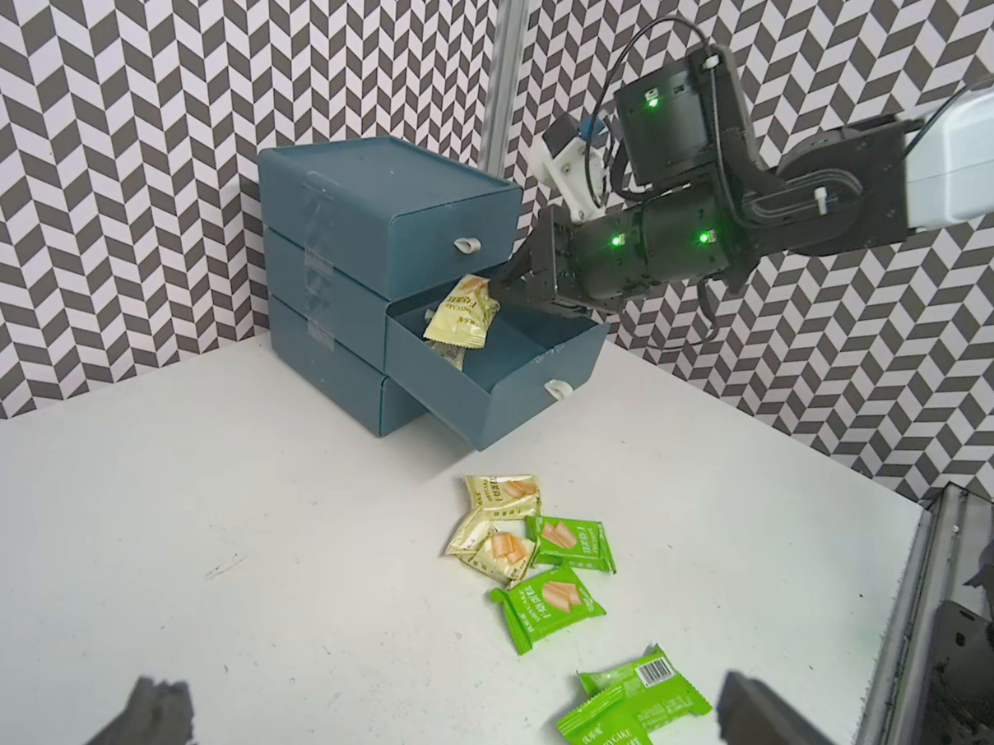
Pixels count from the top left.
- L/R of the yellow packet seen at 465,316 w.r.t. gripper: right
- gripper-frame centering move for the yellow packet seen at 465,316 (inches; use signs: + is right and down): (2, 4)
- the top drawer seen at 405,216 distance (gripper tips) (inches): 17
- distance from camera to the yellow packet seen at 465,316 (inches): 20
